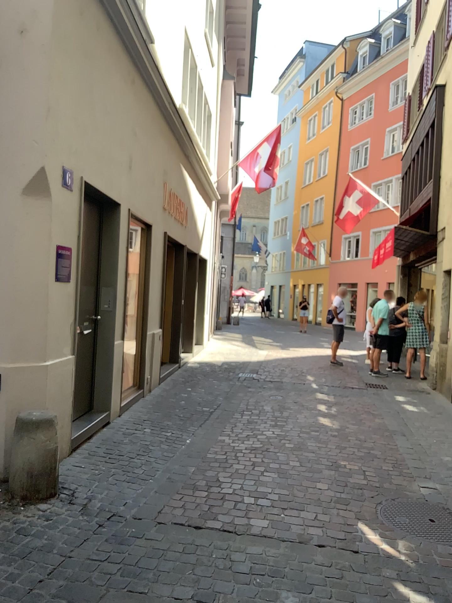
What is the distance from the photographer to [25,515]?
3.10m

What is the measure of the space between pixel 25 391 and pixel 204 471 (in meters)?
1.52

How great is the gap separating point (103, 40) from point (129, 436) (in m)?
3.71

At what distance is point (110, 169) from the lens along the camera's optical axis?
4.91 metres

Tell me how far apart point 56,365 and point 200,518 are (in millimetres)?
1619

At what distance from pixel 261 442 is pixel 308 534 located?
1.86m

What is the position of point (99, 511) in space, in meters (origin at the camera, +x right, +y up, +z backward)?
(-0.82, -1.36, -3.24)

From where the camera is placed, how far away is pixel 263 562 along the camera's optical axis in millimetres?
2734

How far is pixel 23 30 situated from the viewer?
3566 millimetres

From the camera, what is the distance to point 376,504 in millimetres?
3639

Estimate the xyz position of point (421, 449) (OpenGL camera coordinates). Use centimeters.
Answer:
(192, -148, -500)

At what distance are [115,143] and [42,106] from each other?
4.62 feet

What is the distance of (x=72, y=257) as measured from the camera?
163 inches

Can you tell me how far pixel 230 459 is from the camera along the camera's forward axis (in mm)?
4402

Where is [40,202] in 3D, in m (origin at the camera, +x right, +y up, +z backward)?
(-1.37, 0.71, -3.70)

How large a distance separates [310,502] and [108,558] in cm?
152

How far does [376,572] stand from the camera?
8.91 ft

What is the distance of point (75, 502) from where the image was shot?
336cm
